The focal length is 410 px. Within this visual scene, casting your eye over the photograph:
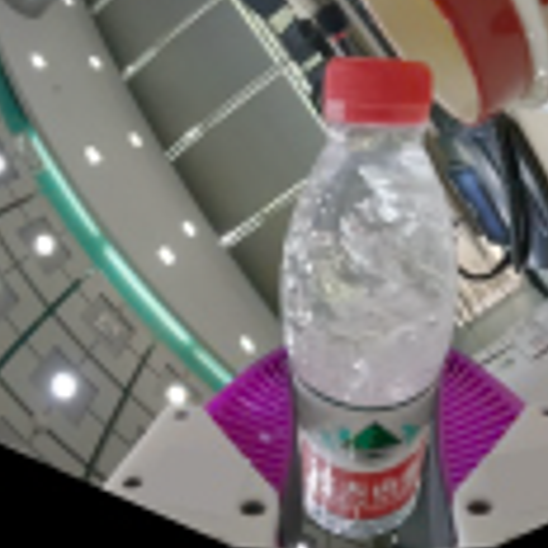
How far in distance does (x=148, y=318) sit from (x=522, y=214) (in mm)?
3236

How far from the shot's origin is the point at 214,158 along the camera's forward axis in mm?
4913

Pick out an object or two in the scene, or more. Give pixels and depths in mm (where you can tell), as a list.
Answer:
- red cap (380,92): 88 mm
- clear plastic water bottle (375,299)
- dark cable (526,191)

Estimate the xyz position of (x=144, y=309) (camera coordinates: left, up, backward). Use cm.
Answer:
(108.5, -32.7, -331.1)

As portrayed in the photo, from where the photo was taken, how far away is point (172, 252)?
13.306 ft

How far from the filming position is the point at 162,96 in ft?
15.736

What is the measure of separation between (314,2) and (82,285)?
244.8 cm

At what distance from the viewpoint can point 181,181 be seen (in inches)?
198.45

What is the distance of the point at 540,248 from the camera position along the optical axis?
373mm

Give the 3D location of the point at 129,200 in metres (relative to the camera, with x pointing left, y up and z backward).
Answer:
(1.426, 0.638, -3.817)

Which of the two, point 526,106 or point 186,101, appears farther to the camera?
point 186,101

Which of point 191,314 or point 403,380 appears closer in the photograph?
point 403,380

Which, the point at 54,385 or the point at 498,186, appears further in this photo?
the point at 54,385

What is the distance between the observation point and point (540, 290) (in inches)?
161.41

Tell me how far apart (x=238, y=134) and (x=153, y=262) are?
2011mm

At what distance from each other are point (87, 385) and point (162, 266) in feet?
5.420

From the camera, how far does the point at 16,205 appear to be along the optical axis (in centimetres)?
248.9

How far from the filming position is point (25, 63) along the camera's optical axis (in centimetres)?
300.4
